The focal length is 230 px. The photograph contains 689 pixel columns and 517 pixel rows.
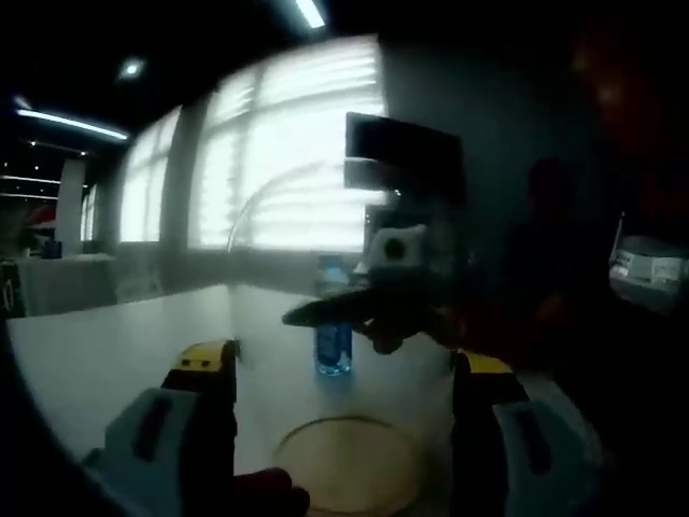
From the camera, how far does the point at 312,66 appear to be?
1454 mm

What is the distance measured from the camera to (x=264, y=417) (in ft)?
0.754

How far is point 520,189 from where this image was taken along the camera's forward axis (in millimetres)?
1023

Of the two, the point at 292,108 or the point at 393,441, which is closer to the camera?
the point at 393,441

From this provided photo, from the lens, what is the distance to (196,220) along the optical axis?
172.4 centimetres

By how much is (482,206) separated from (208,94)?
3013 mm

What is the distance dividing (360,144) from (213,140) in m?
1.694

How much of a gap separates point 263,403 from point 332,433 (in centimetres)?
12.2

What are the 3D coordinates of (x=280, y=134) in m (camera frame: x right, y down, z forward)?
(-0.511, -0.876, 1.497)

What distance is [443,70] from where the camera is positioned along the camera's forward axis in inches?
45.57

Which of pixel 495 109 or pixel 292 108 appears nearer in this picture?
pixel 495 109

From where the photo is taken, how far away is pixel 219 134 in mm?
1703

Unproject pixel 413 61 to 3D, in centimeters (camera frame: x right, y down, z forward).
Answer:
(49.4, -142.6, 122.3)

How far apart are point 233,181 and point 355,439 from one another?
6.107ft

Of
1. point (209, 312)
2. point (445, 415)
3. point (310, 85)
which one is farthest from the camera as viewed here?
point (310, 85)

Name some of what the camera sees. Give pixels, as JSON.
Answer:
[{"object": "white table", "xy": [120, 346]}, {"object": "window", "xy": [285, 151]}, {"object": "clear cover", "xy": [258, 215]}, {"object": "Mizone bottle", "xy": [334, 351]}]

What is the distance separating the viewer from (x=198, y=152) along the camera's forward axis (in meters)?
1.783

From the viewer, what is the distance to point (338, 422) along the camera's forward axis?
22.0cm
